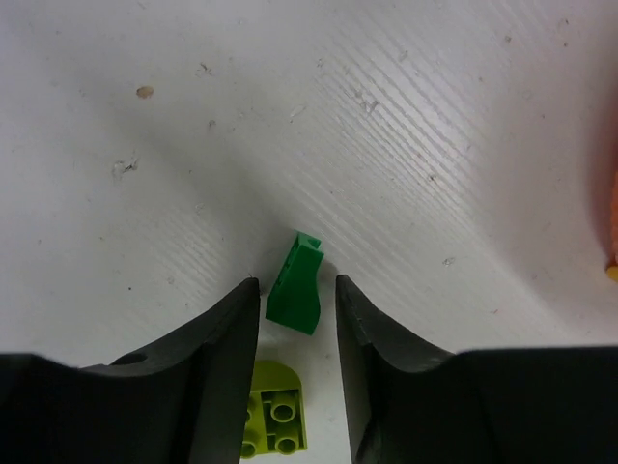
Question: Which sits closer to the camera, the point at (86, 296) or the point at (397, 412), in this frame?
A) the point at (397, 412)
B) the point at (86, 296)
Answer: A

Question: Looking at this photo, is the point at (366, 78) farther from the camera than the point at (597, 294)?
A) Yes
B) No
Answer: B

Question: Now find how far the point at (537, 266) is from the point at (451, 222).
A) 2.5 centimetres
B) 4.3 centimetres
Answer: B

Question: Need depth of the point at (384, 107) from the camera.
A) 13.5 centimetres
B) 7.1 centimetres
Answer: A

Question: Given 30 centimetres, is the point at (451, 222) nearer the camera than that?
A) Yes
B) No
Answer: A

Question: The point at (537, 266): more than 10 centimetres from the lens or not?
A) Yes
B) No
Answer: A

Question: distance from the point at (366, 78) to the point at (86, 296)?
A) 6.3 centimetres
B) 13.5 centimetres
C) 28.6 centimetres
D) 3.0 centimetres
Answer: B

